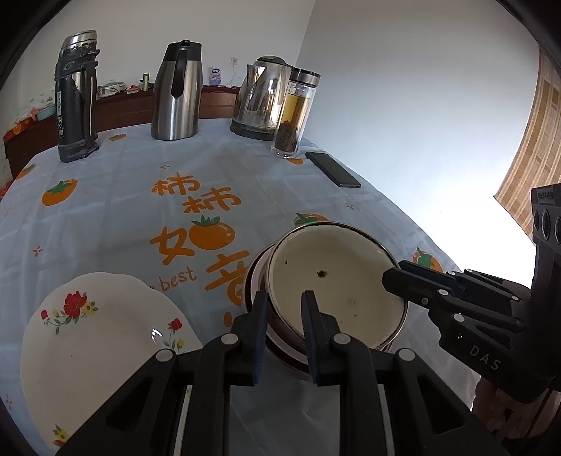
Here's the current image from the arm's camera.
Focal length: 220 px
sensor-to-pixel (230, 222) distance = 274 mm.
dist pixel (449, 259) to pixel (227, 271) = 436 mm.
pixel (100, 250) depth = 186 mm.
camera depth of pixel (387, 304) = 148 mm.
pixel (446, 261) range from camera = 350 mm.
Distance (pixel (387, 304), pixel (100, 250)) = 301 mm.
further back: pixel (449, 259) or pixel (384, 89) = Pixel (384, 89).
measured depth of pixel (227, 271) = 221 mm.
